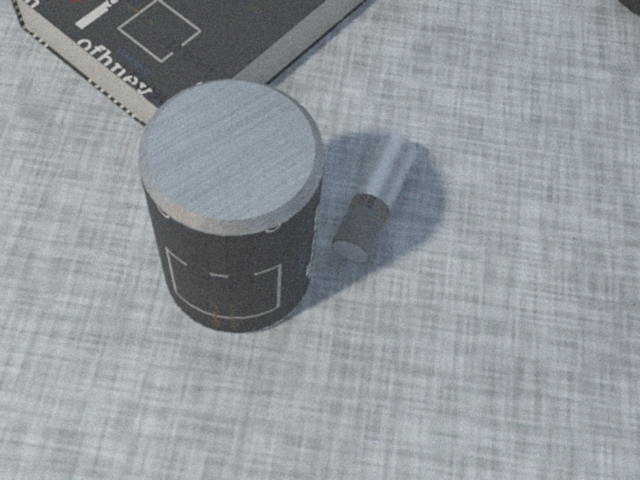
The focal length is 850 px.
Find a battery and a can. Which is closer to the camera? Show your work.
Battery: at (374, 199), depth ≈ 43.3 cm
Can: at (233, 201), depth ≈ 32.5 cm
Depths: 32.5 < 43.3
Answer: can
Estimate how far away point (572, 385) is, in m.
0.41
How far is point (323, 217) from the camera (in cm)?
45.0
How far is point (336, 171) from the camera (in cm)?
46.4
